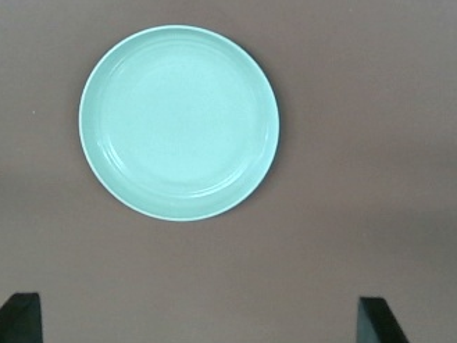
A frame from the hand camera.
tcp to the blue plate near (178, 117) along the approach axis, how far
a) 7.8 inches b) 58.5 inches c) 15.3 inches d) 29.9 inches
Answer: c
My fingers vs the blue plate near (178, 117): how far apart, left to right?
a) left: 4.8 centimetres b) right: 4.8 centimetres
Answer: a
